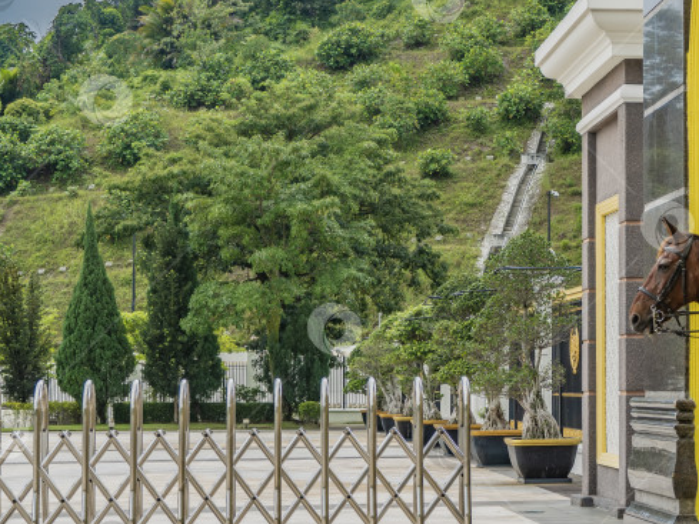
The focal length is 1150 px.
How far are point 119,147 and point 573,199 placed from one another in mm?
20387

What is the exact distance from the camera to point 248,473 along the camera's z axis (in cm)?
1457

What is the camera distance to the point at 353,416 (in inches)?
1203

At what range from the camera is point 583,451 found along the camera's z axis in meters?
10.3

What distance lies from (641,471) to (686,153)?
164 centimetres

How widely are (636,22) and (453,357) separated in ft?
20.5

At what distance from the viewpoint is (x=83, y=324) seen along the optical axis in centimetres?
2951

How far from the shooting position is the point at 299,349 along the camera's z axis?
93.3 feet

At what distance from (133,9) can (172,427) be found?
45351mm

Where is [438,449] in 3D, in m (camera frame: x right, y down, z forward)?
(1.36, 2.86, 17.63)

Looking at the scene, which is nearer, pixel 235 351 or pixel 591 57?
pixel 591 57

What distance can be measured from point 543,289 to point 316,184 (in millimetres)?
15347

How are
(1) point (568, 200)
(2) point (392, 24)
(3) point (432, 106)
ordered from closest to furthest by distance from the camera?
(1) point (568, 200) < (3) point (432, 106) < (2) point (392, 24)

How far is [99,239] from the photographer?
31.9 meters

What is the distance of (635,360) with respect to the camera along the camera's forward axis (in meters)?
8.96

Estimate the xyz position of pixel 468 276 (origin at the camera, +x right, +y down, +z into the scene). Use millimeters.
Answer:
(1490, 180, 14436)

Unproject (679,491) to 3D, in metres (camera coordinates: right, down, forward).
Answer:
(1.57, 1.09, 5.42)

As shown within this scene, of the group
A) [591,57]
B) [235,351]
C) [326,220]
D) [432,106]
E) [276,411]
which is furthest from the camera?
[432,106]

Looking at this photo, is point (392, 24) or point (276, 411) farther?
point (392, 24)

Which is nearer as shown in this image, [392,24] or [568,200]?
[568,200]

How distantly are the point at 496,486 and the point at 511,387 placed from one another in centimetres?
114

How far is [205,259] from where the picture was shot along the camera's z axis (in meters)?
29.5

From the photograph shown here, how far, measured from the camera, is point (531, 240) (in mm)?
12180
